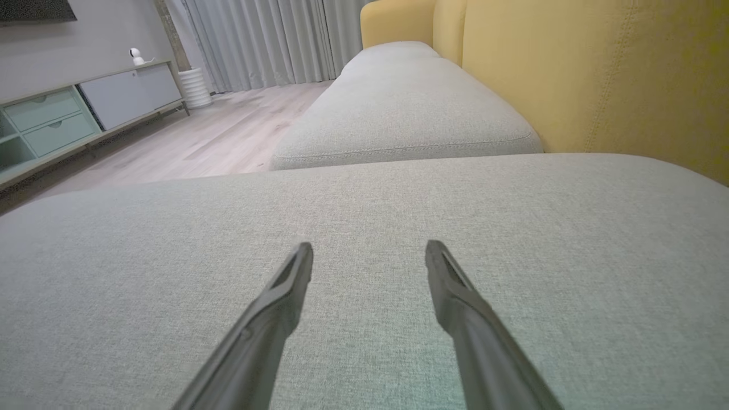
camera range gap the low sideboard at <57, 119> over the spot at <614, 390>: 1.465 m
the spot at <253, 163> depth from viewpoint: 1.474 m
the spot at <235, 156> distance from lens: 1.592 m
